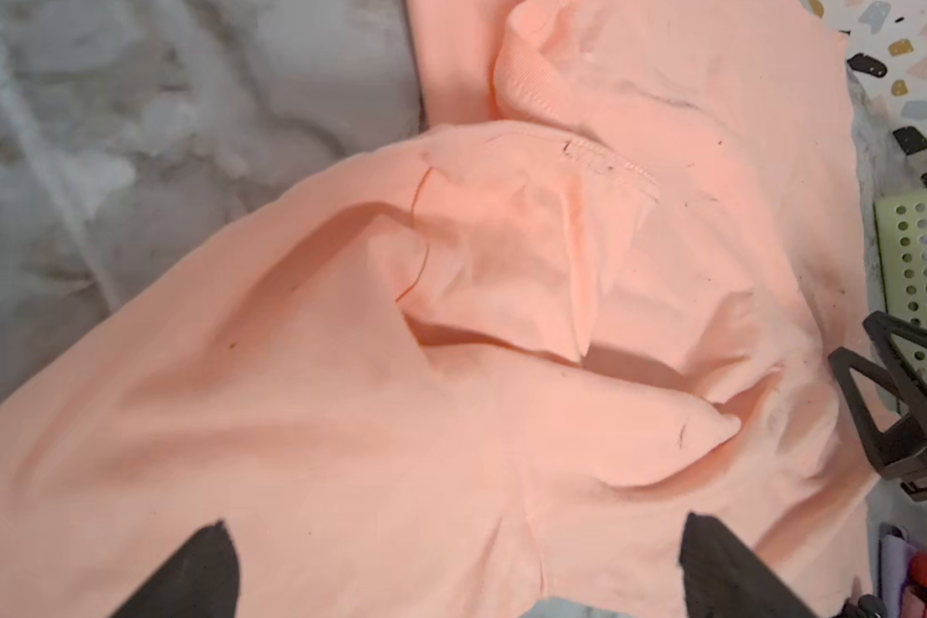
Query: What distance separates the cloth near (491, 353) from the camera, in millimeters? Use a full sentence.
Result: Seen from the camera, the cloth near (491, 353) lies at a depth of 217 mm.
Query: Lateral offset, tool tip to the cloth near (491, 353), in millimeters? Use a full sentence.
Result: The TCP must translate sideways to align with the cloth near (491, 353), by 14 mm right.
